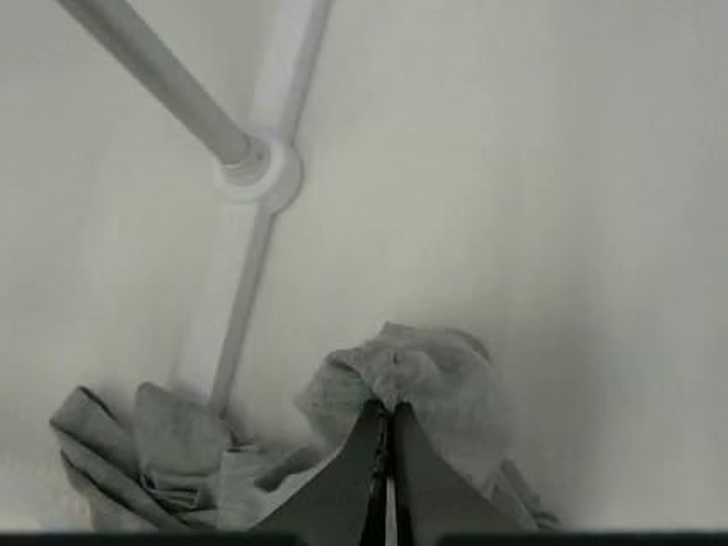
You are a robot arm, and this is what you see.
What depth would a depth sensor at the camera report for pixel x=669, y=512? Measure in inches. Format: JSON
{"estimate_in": 13.7}

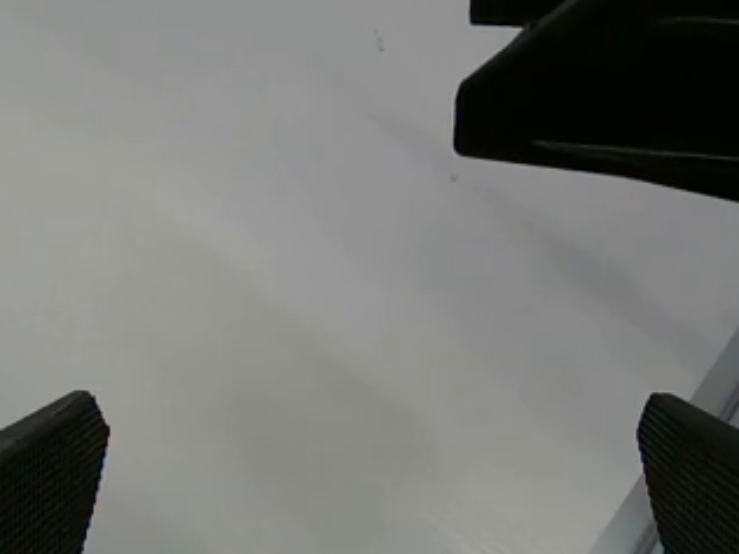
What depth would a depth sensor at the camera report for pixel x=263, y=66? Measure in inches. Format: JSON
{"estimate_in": 22.8}

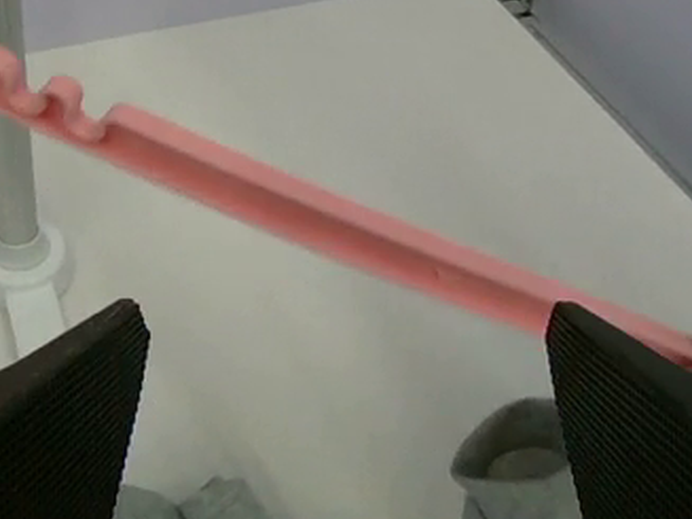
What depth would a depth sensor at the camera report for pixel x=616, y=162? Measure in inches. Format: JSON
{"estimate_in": 29.4}

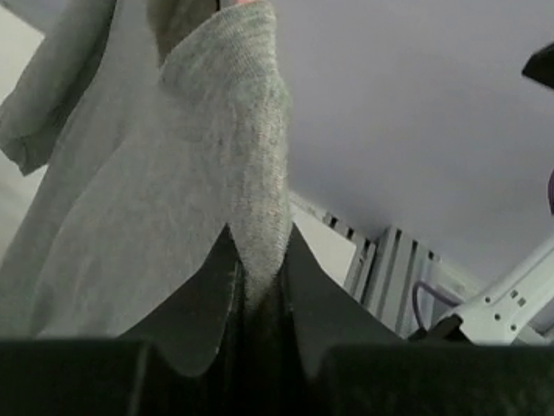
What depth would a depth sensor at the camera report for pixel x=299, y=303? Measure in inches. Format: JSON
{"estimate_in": 3.7}

